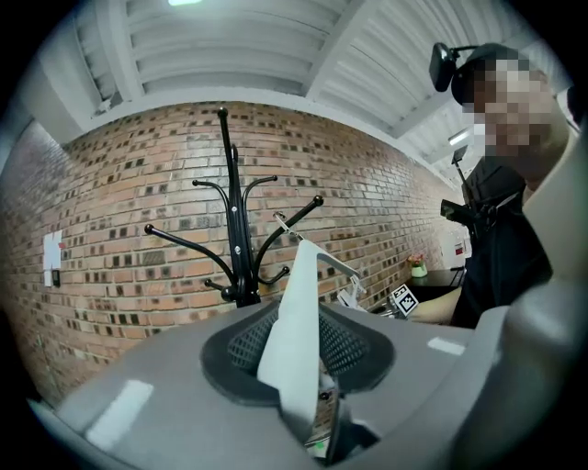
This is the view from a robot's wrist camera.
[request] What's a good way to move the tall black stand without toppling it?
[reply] Grip its central pole and keep it upright
[request] Relative to the camera, is the spot at x=236, y=165 nearer than the spot at x=347, y=260? Return JSON.
[reply] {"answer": true}
[request] Work out how far the spot at x=186, y=168 is from the camera's viewpoint. Answer in inches. Return JSON.
[reply] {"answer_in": 20.2}
[request] How far away does the spot at x=229, y=254 sit from the point where this was shot (inches)? Return JSON.
[reply] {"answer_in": 20.4}
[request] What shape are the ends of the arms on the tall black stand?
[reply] Rounded, like small knobs
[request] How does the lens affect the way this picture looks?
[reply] It gives a wide fisheye view, with straight lines bowed and the corners dark.
